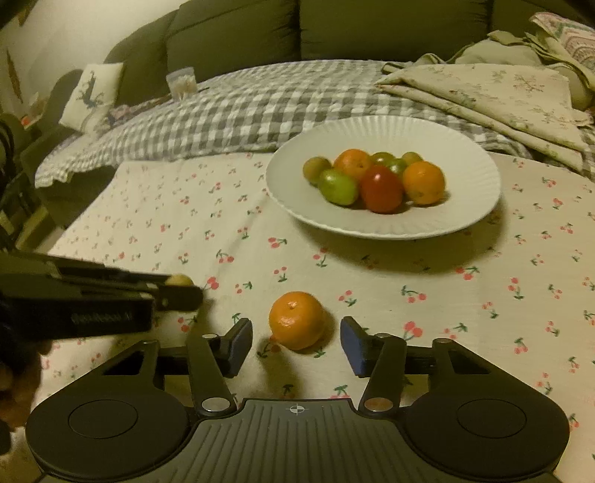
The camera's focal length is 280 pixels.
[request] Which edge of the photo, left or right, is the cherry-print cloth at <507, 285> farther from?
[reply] Left
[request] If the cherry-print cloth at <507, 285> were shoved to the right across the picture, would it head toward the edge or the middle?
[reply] The edge
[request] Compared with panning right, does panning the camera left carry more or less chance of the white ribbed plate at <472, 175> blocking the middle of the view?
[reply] Less
